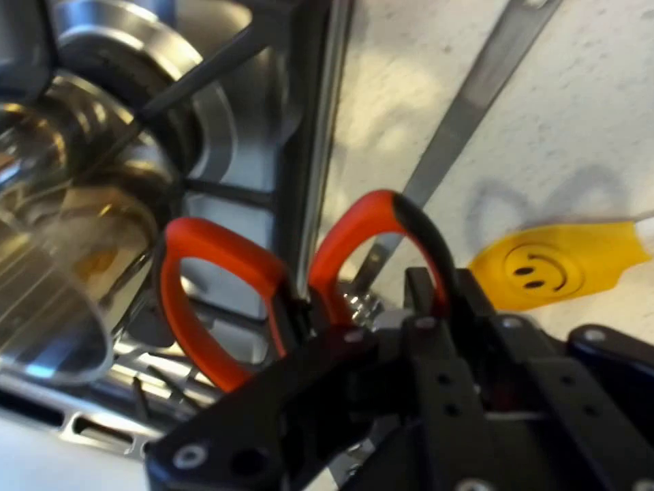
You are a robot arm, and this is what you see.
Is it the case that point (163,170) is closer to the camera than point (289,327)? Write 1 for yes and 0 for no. 0
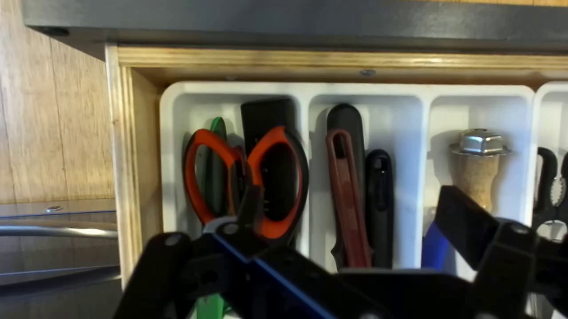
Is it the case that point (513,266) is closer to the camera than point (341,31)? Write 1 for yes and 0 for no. 1
